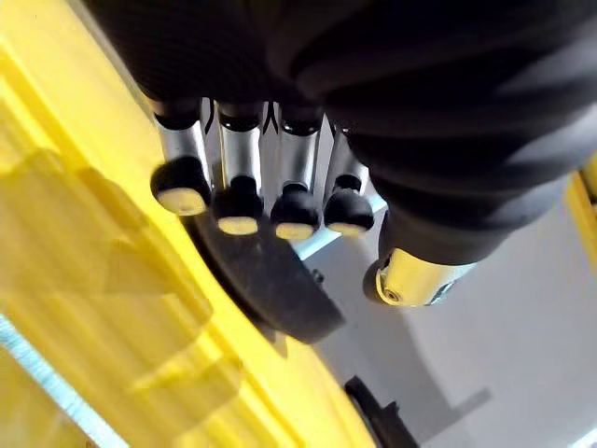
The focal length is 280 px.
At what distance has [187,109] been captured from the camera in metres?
0.095

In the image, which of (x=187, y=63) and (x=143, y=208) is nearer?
(x=187, y=63)

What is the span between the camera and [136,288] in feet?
0.297

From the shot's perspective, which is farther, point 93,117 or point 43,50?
point 93,117

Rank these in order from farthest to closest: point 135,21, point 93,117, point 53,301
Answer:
point 93,117
point 53,301
point 135,21

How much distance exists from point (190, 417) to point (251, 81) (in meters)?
0.107

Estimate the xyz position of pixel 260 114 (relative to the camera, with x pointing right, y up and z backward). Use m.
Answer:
(-0.017, 0.047, -0.112)

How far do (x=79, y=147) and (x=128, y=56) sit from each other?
3.3 cm

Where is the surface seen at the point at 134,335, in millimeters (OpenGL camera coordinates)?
(-54, -32, -90)

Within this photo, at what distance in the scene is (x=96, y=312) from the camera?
0.086 meters

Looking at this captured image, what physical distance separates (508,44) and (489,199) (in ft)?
0.101

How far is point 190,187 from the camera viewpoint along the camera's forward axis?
0.102 m

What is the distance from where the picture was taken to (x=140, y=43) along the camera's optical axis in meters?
0.066

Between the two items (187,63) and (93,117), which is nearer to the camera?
(187,63)

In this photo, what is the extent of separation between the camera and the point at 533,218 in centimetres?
6.8

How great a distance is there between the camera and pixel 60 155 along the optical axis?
8.1 centimetres

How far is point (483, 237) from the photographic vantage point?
7.0cm

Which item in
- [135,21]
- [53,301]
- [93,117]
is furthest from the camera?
[93,117]

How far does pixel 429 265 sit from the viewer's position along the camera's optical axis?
98 mm

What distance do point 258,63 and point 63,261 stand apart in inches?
3.07

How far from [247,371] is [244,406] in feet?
0.036

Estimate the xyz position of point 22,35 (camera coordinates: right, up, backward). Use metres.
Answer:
(-0.081, 0.057, -0.079)

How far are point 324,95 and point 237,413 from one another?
10.4cm
